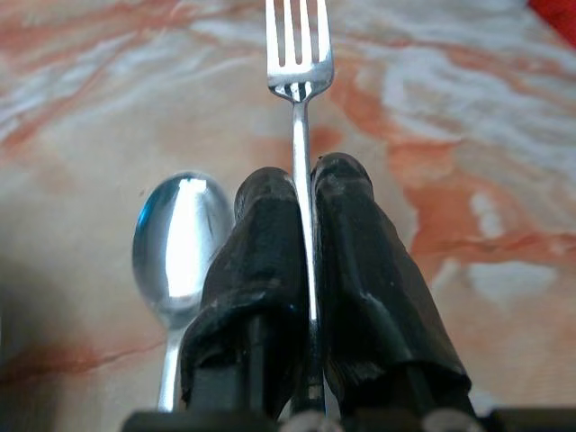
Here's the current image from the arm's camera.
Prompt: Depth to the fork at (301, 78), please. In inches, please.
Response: approx. 4.7 in

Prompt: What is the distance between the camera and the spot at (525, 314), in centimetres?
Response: approx. 13.5 cm

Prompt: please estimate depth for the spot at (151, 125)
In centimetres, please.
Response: approx. 20.1 cm

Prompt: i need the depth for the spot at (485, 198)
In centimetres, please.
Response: approx. 16.8 cm

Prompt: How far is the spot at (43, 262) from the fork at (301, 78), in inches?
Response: approx. 5.1 in

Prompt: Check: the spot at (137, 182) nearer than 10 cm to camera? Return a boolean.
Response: false

